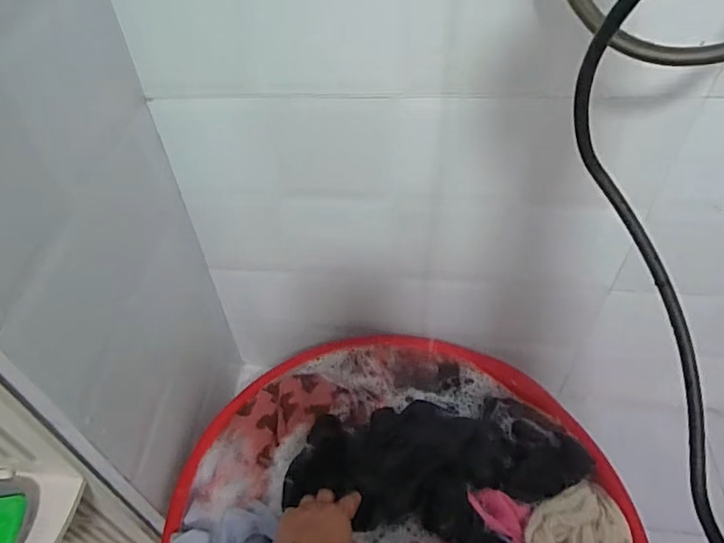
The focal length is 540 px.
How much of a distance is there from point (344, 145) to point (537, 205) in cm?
26.0

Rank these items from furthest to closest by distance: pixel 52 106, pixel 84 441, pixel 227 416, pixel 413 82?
pixel 227 416
pixel 413 82
pixel 84 441
pixel 52 106

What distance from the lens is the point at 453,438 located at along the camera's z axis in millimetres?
718

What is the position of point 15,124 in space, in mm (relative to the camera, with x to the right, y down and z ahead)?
(-275, -117, 406)

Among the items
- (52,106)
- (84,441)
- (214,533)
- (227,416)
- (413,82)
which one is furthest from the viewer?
(227,416)

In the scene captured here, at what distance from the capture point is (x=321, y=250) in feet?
2.495

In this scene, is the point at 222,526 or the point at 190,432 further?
the point at 190,432

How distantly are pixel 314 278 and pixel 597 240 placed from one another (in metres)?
0.392

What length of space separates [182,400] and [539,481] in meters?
0.494

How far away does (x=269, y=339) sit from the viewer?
0.993 meters

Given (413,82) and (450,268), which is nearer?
(413,82)

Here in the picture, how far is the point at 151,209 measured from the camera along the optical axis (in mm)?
638

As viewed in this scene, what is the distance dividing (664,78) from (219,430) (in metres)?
0.688

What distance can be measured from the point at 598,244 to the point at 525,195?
12.9cm

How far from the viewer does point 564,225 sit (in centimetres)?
73.3

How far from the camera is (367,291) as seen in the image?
2.749ft

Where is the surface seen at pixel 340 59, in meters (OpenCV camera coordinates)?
(-0.024, -0.226, 0.576)

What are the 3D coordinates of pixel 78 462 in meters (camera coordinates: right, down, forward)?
(-0.298, 0.201, 0.546)

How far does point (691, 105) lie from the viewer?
58.1 centimetres

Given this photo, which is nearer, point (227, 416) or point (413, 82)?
point (413, 82)

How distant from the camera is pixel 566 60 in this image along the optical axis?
550mm

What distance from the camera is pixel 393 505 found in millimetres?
675

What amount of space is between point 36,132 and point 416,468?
22.10 inches
